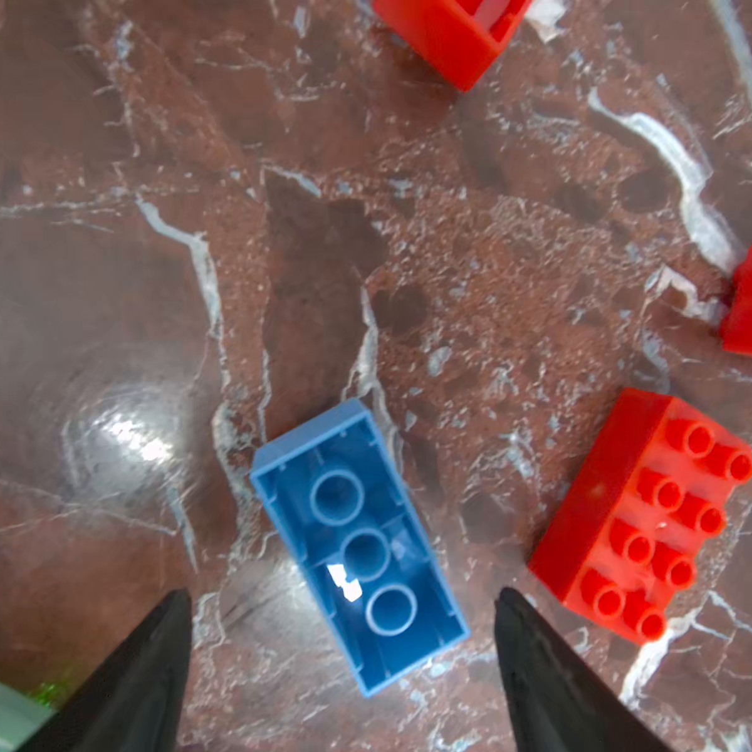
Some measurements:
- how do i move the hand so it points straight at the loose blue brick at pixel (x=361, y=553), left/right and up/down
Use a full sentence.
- Depth aside, aligning with the loose blue brick at pixel (x=361, y=553) needs a move of 0.6 cm right and 0.0 cm up.
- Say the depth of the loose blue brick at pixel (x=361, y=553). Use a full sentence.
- From where the picture was taken, the loose blue brick at pixel (x=361, y=553) is about 10.9 cm away.
